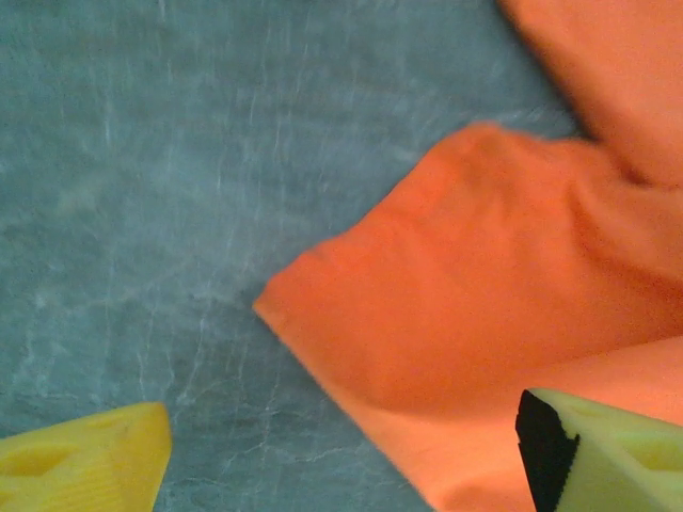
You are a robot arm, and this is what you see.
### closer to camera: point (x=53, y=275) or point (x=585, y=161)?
point (x=53, y=275)

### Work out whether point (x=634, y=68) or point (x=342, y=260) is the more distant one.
point (x=634, y=68)

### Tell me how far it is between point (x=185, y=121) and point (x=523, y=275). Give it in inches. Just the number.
7

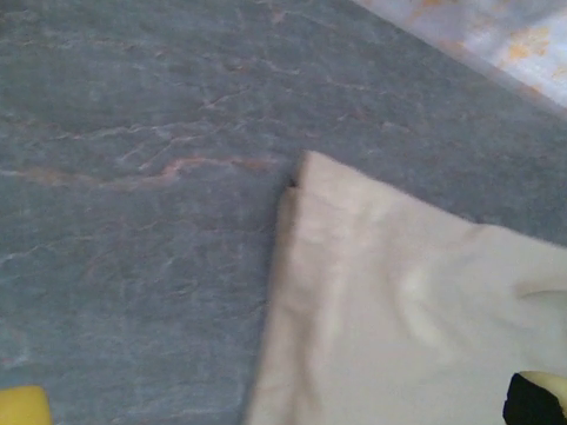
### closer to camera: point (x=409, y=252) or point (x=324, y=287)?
point (x=324, y=287)

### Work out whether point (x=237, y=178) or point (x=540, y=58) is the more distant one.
point (x=540, y=58)

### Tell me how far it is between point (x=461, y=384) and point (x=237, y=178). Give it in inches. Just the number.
8

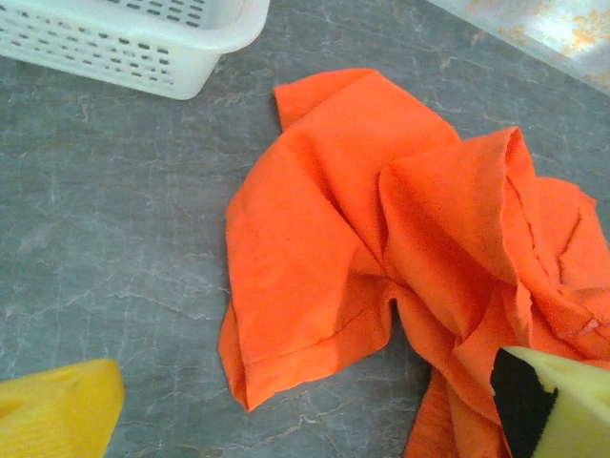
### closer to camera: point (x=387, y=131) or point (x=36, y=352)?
point (x=36, y=352)

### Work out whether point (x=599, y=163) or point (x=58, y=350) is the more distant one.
point (x=599, y=163)

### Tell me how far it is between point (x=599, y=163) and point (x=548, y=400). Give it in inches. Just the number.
19

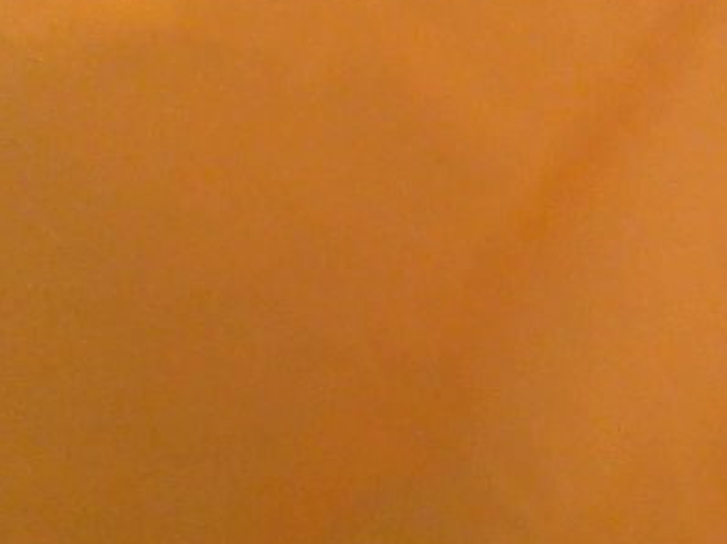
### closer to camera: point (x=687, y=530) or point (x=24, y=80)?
point (x=24, y=80)

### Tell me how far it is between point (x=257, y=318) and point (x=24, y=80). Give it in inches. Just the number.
2

